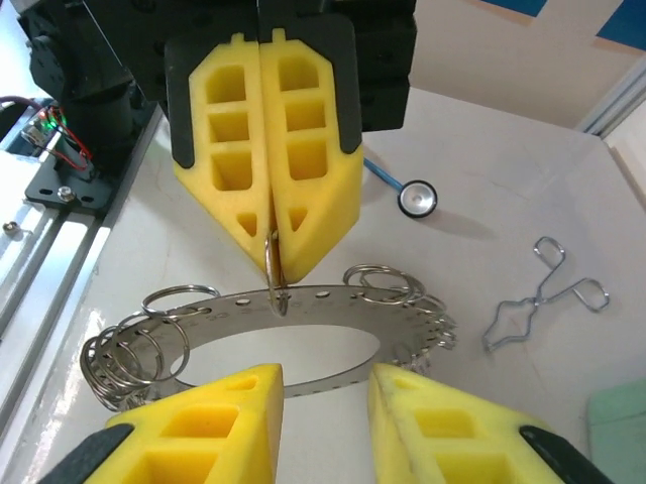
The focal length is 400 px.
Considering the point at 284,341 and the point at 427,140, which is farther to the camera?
the point at 427,140

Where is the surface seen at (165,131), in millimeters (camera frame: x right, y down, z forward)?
(-175, -124, 444)

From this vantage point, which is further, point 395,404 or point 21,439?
point 21,439

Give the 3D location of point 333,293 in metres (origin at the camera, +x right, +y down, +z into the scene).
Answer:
(0.003, 0.014, 0.109)

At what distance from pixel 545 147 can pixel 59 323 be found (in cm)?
68.7

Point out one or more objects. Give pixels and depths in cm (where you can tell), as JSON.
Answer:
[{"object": "blue stem", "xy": [383, 174], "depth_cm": 48.4}, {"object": "forceps", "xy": [540, 297], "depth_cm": 43.8}, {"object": "keyring", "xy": [303, 333]}]

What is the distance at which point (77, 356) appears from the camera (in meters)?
0.290

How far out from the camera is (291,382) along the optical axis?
1.046 ft

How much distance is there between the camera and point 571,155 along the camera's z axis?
640 mm

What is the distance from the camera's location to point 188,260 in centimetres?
35.8

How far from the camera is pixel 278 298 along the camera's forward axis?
0.353 feet

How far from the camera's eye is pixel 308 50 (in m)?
0.108

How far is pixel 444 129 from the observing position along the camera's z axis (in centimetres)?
58.6

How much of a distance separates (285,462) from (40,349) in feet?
0.646

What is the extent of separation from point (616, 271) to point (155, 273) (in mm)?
542

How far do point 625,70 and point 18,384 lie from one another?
0.911 m

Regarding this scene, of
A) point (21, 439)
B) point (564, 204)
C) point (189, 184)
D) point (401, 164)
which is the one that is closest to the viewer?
point (189, 184)

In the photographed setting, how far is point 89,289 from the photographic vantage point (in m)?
0.321
